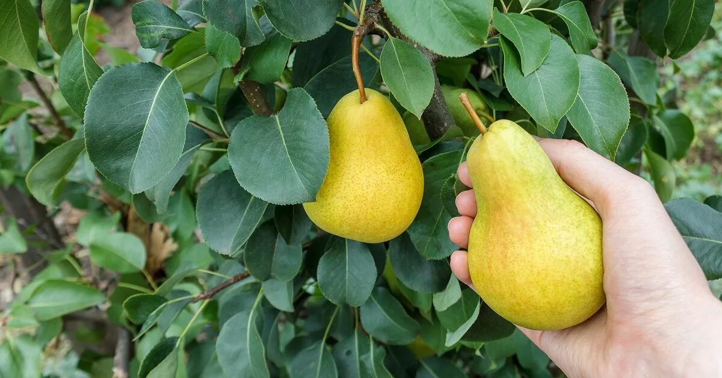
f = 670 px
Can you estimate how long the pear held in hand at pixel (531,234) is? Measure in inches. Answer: 4.5 inches
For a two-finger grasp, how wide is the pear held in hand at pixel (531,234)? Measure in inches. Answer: 2.8 inches
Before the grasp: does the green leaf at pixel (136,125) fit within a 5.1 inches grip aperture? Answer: Yep
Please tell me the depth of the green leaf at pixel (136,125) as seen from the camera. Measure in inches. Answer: 14.2 inches
